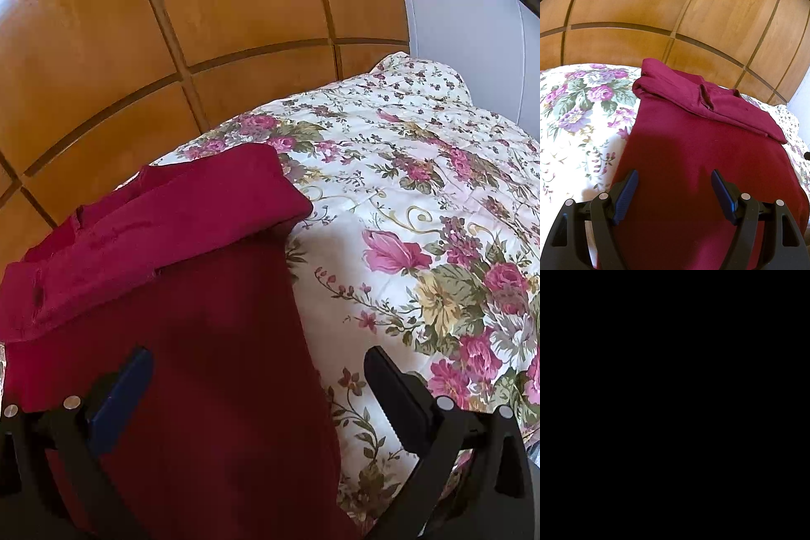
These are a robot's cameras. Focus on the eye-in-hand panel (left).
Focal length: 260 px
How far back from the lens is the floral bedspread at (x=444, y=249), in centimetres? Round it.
It's 20 cm away.

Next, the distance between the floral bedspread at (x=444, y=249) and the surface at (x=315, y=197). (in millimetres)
Just about 146 mm.

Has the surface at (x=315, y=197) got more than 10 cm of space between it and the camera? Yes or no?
yes

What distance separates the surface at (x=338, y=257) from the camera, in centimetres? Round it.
Looks like 22 cm.

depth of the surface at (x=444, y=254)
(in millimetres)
199 mm or so.

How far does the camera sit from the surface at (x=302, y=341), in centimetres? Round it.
About 16 cm from the camera.

